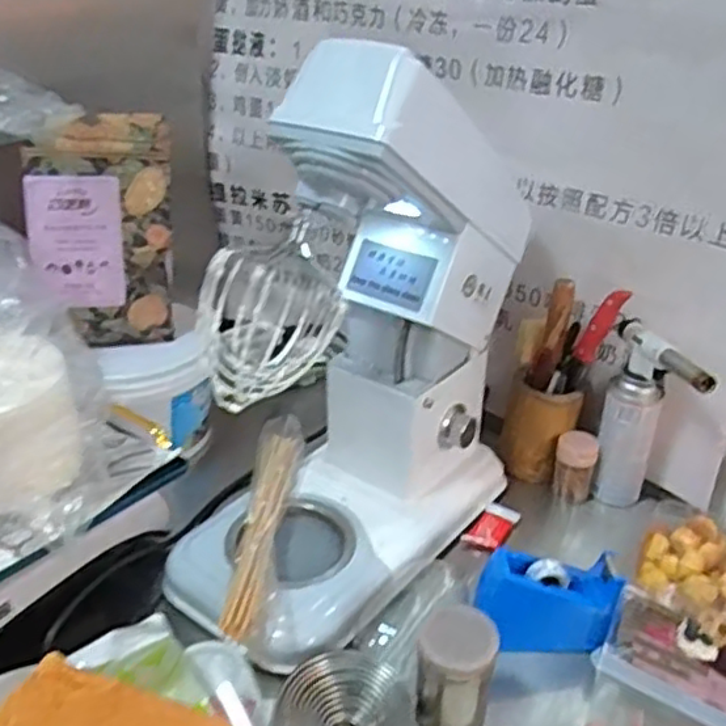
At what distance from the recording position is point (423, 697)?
66.6 centimetres

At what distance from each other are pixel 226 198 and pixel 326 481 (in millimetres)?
526

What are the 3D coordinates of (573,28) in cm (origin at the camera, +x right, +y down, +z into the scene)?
(23.3, -37.0, 84.6)

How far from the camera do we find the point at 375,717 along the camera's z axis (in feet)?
2.088

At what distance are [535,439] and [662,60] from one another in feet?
1.503

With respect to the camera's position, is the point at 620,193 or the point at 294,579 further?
the point at 620,193

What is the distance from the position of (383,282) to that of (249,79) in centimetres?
47.1

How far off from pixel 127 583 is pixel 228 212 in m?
0.626

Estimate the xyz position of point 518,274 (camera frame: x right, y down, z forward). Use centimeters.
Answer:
(20.5, -11.7, 100.9)

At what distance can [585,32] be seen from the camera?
2.761ft

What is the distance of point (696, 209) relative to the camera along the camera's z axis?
32.79 inches

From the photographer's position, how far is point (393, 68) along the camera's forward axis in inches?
25.24

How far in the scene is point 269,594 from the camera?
735mm

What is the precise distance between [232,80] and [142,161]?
28.1 centimetres

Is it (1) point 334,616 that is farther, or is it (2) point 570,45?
(2) point 570,45

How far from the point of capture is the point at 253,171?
1172 millimetres

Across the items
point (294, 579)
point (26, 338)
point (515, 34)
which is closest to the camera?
point (26, 338)

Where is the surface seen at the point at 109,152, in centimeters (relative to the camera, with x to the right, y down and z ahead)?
(-29.7, -24.6, 89.6)

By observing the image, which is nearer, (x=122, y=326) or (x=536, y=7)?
(x=536, y=7)

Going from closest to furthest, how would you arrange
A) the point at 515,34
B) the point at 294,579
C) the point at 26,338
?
the point at 26,338 < the point at 294,579 < the point at 515,34

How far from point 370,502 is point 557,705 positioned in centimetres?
29.1

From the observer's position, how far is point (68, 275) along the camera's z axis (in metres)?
0.913

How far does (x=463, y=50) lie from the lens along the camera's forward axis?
92.5cm
